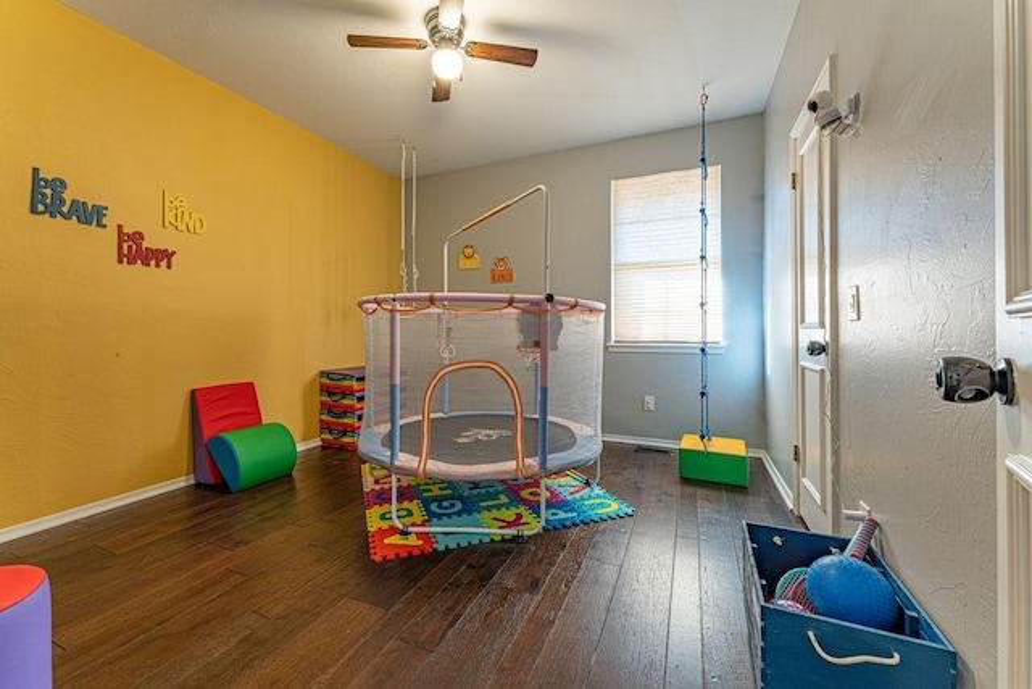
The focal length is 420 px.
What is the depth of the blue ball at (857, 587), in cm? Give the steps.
Endpoints: (804, 579), (898, 602)
Actual span ≈ 24.1 cm
Apparent span = √((898 - 804)² + (602 - 579)²) = 97 px
Distance = focal length · actual span / apparent span = 420 · 24.1 / 97 = 104.4 cm
